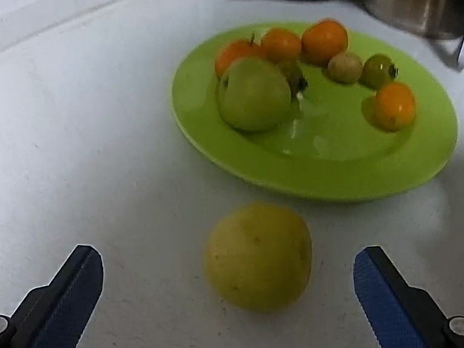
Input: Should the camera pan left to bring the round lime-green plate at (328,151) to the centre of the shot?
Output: no
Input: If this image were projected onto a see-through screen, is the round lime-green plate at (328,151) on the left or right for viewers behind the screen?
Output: left
